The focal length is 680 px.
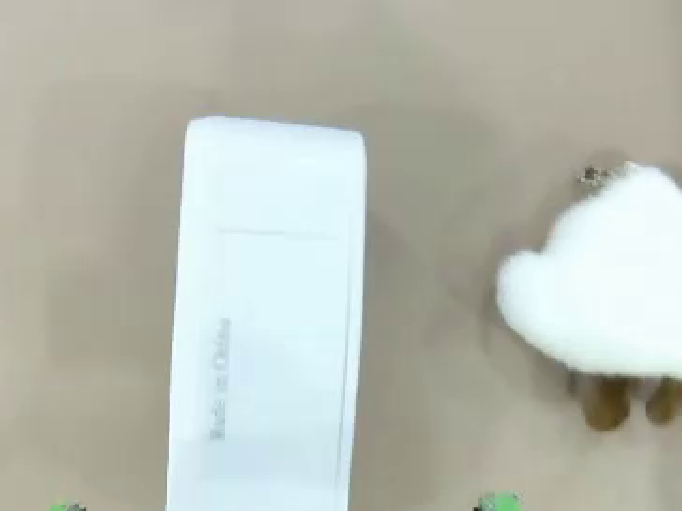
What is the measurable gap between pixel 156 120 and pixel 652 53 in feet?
0.71

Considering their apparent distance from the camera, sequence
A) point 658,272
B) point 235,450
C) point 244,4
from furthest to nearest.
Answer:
point 244,4 > point 658,272 > point 235,450

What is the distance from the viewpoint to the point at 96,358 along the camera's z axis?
0.762ft

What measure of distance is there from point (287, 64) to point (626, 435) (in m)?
0.20

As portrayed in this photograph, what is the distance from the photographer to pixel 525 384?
0.833 ft

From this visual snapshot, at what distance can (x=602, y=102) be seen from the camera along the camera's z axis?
0.888ft

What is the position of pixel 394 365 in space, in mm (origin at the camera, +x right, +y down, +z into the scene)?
(20, 40, 248)

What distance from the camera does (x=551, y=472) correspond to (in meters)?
0.25

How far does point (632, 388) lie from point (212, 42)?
0.22 m

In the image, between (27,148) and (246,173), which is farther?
(27,148)

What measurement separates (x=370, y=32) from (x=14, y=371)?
0.615 ft

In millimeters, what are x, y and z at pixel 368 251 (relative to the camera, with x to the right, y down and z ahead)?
(10, -2, 251)

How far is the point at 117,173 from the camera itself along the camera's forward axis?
0.24 m

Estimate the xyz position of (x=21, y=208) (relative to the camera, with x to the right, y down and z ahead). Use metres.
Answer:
(-0.117, -0.020, 0.232)

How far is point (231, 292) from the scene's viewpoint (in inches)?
6.71

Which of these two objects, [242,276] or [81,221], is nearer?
[242,276]

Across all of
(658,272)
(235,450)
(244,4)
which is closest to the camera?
(235,450)

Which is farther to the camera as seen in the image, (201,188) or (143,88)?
(143,88)

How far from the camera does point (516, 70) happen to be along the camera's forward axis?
266mm

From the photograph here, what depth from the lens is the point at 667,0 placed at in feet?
0.93

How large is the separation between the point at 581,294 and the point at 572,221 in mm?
27

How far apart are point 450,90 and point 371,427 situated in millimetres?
133

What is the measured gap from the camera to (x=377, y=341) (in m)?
0.25
